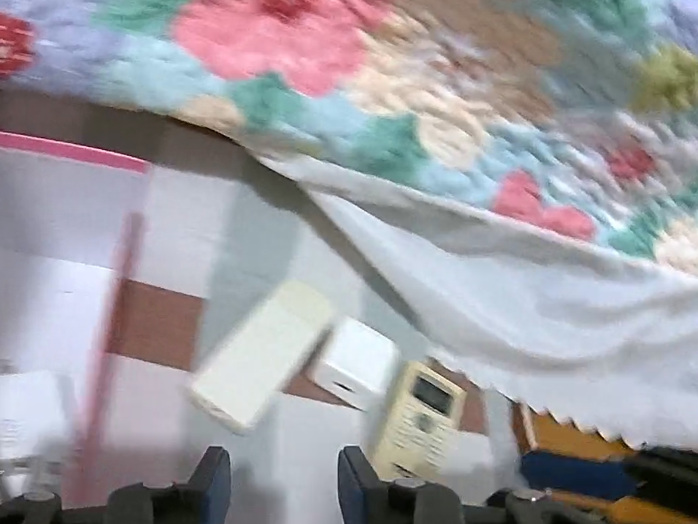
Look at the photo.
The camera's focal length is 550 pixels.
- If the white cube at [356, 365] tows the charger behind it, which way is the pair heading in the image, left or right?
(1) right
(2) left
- (1)
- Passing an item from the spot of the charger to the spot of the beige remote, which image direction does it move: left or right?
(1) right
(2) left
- (1)
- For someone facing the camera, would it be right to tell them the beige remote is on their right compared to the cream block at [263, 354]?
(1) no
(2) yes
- (1)
